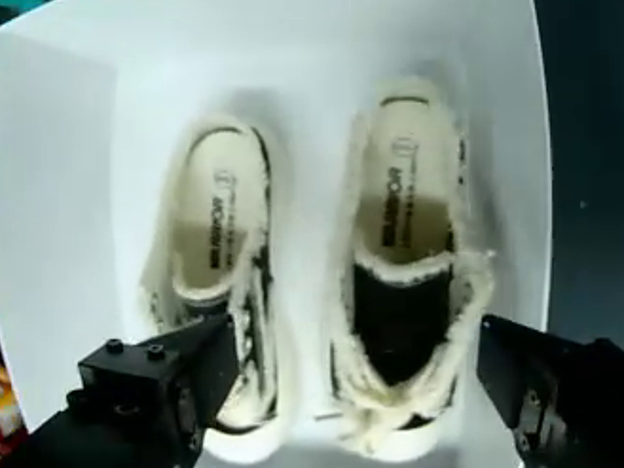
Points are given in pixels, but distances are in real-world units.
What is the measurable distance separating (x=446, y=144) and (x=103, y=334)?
304mm

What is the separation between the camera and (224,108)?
0.949 feet

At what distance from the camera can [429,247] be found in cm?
25.0

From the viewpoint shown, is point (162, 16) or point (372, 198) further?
point (372, 198)

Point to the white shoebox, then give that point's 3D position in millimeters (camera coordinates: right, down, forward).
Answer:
[63,192], at (-187, -25, 258)

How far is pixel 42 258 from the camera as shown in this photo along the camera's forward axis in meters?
0.24

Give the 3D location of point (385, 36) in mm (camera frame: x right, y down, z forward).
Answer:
(48, -132, 243)

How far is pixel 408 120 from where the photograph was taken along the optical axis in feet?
0.79

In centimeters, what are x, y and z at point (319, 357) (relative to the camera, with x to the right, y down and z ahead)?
(0.4, 9.5, 30.1)

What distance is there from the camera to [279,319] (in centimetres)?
30.2

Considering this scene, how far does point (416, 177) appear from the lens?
245mm

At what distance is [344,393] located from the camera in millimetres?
244

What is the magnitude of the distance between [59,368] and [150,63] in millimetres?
251

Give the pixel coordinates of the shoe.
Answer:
[406, 256]

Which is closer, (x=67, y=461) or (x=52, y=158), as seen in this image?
(x=67, y=461)

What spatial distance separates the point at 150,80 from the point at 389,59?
194mm

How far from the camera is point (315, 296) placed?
294mm

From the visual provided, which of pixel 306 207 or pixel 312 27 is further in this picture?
pixel 306 207

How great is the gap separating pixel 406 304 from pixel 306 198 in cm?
11.2
